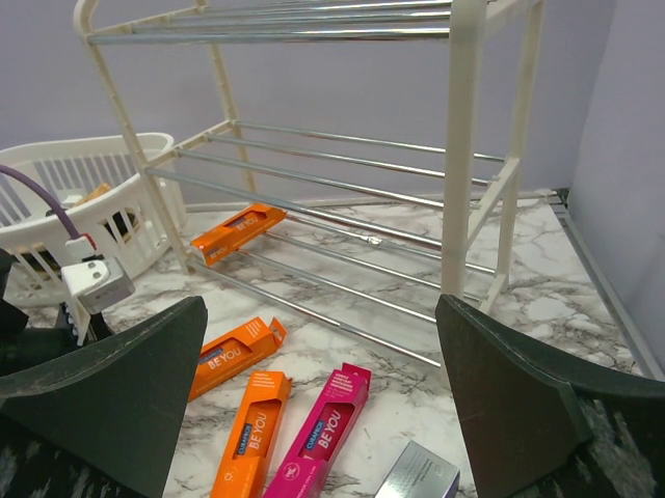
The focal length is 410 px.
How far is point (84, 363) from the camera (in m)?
0.087
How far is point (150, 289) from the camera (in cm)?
64.7
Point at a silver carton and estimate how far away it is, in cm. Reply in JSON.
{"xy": [421, 474], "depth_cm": 33.8}
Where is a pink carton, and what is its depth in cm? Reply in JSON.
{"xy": [303, 471], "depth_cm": 36.0}
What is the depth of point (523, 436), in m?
0.080
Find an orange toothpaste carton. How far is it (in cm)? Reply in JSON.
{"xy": [227, 238], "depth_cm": 63.4}
